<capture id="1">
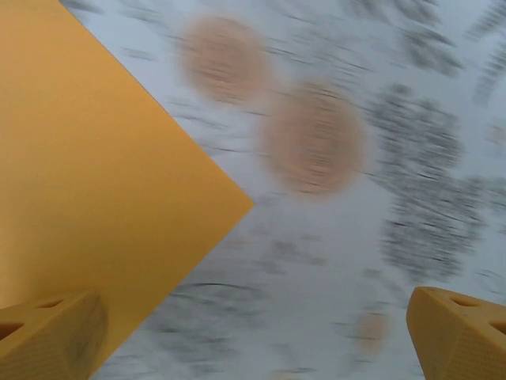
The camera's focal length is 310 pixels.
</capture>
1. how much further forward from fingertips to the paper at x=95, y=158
Approx. 1.8 centimetres
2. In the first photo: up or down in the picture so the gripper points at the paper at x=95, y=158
Up
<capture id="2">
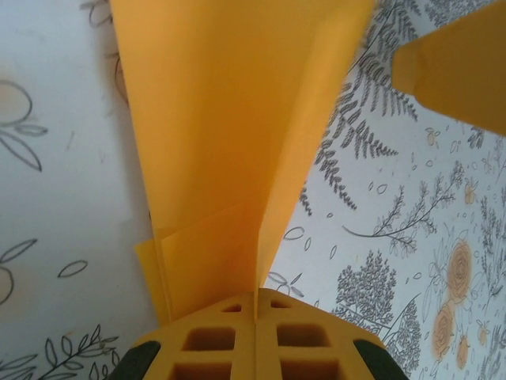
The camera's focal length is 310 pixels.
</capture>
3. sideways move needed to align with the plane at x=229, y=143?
0.8 centimetres left
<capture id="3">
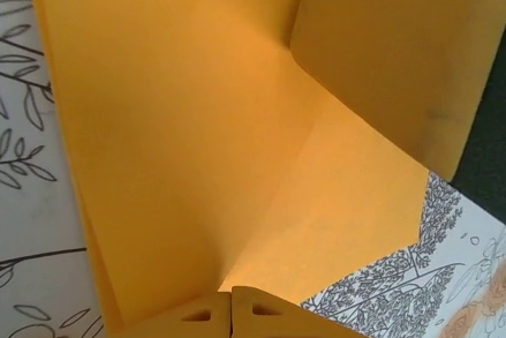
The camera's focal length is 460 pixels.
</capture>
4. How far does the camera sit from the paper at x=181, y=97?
Approx. 7.9 centimetres
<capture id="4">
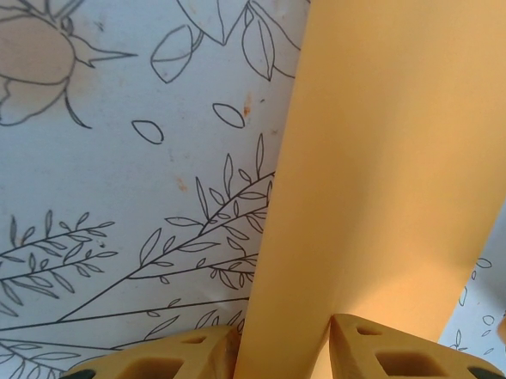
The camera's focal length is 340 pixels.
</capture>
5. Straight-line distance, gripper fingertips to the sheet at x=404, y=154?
Approx. 5.8 centimetres
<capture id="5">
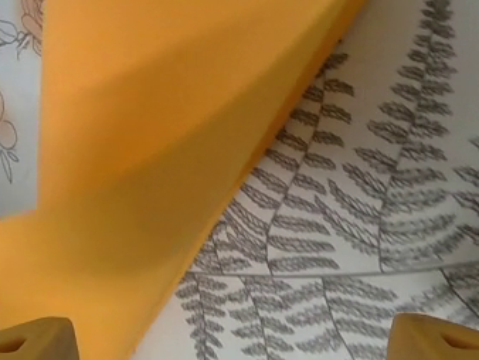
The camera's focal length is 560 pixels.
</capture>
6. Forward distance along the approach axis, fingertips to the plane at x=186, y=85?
Approx. 4.2 centimetres
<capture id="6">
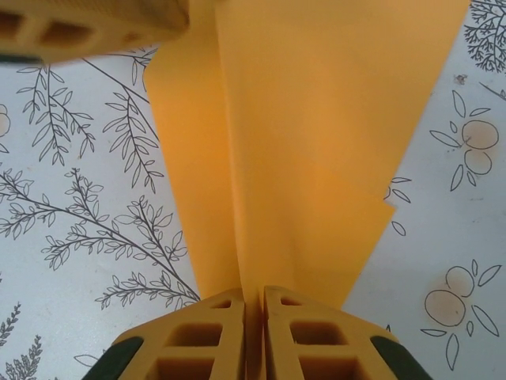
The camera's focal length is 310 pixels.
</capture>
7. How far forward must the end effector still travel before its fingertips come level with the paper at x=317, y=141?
Approx. 3.6 centimetres
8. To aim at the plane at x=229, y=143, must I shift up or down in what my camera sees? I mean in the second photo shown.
Up
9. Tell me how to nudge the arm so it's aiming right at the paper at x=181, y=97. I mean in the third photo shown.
0.9 centimetres left, then 4.5 centimetres up
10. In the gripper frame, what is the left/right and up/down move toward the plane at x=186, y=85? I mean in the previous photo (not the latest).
1.0 centimetres left, then 3.0 centimetres up
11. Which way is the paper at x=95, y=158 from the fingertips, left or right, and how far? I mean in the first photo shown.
4.8 centimetres left
